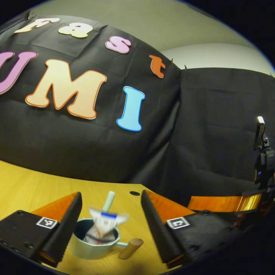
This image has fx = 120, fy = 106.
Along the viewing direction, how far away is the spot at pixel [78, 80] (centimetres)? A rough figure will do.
49
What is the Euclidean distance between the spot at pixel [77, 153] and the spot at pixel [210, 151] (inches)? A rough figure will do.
28
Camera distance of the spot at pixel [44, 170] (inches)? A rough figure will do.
17
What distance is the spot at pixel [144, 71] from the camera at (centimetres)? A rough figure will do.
73
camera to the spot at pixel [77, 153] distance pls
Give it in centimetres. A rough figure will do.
53
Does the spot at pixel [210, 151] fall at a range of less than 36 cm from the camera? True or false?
false
